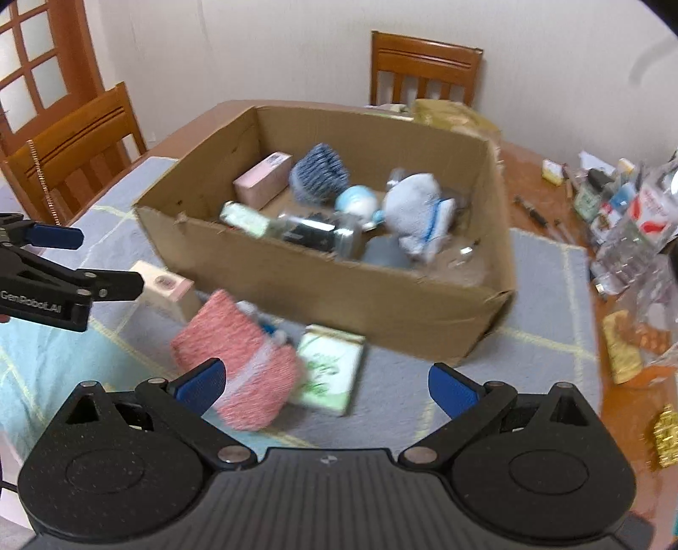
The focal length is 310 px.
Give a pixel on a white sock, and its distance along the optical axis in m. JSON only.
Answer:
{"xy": [417, 207], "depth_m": 0.287}

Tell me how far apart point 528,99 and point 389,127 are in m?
0.953

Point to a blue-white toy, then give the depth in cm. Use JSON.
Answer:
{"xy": [357, 203], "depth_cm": 31.5}

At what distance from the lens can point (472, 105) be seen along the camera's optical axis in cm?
92.3

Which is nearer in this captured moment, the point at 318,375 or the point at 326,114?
the point at 318,375

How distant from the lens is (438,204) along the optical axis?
0.953ft

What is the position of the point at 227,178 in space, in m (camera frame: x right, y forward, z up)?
(-0.119, 0.343, 0.132)

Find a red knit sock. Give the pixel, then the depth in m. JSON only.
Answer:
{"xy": [237, 356], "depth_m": 0.190}

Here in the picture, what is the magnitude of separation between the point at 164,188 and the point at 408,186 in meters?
0.231

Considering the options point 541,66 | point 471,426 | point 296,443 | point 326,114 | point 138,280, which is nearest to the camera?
point 471,426

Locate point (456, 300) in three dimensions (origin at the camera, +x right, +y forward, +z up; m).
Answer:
(0.075, 0.174, -0.006)

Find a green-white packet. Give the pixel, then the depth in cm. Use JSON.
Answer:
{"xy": [328, 370], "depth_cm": 22.9}

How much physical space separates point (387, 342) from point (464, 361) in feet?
0.243

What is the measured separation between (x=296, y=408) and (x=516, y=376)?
192 millimetres

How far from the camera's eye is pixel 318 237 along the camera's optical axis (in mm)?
287

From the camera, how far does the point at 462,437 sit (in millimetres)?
62

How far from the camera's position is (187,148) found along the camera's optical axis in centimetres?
51.2

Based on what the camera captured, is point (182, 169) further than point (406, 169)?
No

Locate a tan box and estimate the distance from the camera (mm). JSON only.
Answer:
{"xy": [453, 116], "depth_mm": 381}

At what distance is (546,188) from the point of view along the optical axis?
0.425 meters

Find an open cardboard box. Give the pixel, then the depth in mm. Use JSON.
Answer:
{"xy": [339, 296], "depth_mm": 211}

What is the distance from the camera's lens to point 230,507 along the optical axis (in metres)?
0.041

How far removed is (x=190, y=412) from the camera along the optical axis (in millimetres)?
71
